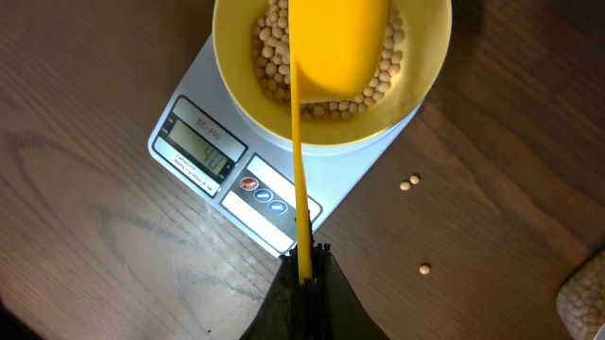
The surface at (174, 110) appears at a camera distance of 23.8 cm.
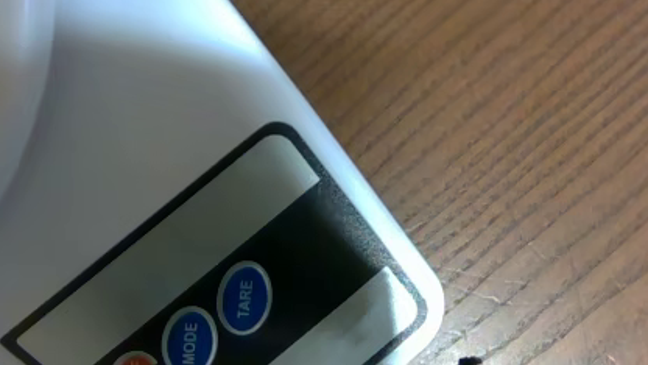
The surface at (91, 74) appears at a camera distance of 9.1 cm.
